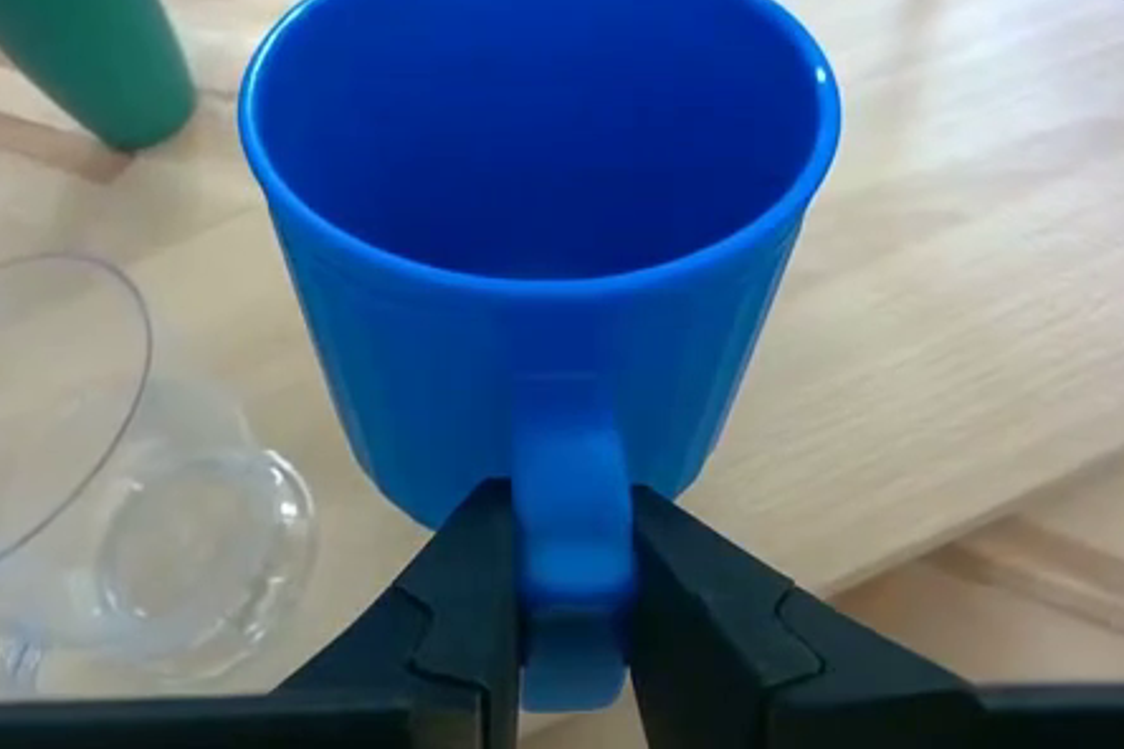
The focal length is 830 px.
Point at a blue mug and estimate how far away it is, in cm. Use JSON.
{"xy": [537, 115], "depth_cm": 16.5}
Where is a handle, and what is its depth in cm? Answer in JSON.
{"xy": [570, 476], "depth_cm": 9.5}
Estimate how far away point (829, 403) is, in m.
0.210
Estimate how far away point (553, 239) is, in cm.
18.5
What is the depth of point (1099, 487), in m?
0.225
